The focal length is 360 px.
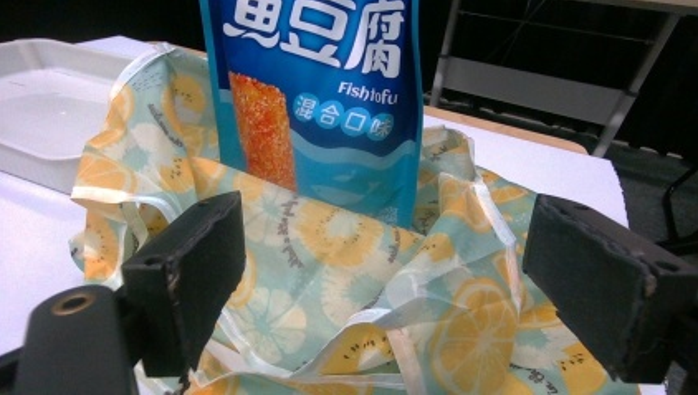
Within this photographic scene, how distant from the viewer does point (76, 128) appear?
1.205ft

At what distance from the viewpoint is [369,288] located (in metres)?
0.185

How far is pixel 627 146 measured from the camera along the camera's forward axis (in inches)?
74.85

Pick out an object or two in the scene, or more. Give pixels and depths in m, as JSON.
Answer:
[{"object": "blue Fishtofu snack bag", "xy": [316, 90], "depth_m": 0.198}]

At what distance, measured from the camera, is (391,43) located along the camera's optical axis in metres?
0.171

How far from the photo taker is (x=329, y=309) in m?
0.178

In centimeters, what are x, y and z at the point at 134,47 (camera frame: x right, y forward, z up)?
(-36.5, 60.8, 25.7)

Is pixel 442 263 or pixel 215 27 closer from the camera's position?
pixel 442 263

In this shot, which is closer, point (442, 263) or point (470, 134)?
point (442, 263)

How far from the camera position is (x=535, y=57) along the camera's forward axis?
167.7 centimetres

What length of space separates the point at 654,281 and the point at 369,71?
0.157 m

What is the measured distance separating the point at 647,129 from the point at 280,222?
2.304 meters

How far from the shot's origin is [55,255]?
230mm

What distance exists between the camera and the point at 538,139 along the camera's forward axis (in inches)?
18.86

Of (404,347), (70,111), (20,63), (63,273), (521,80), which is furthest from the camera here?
(521,80)

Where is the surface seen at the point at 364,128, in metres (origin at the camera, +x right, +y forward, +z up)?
(0.008, 0.191, 0.037)

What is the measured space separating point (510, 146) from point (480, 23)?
1517mm

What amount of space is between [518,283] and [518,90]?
5.571 ft
